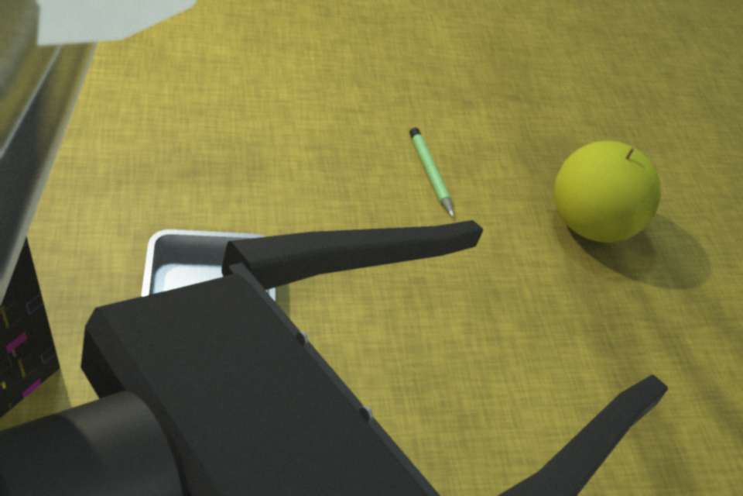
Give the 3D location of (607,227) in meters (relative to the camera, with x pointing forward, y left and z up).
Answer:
(0.592, -0.181, 0.016)

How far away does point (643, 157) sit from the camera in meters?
0.599

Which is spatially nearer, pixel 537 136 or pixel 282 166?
pixel 282 166

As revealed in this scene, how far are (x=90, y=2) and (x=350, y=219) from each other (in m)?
0.489

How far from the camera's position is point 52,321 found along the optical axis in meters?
0.501

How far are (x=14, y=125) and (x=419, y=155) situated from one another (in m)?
0.545

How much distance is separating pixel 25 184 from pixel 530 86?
2.149ft

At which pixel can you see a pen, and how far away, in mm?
[431, 169], 642 mm

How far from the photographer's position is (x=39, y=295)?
419mm

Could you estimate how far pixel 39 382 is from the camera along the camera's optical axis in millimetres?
469

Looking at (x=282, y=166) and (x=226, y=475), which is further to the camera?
(x=282, y=166)

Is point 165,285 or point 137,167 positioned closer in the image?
point 165,285

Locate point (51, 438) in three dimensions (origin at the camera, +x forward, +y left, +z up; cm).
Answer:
(17.9, 7.4, -4.4)

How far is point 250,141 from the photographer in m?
0.636

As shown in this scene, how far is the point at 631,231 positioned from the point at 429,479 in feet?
0.843

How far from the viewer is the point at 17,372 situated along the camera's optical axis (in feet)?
1.451

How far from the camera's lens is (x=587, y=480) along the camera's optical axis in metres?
0.240

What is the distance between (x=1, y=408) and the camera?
0.449 m
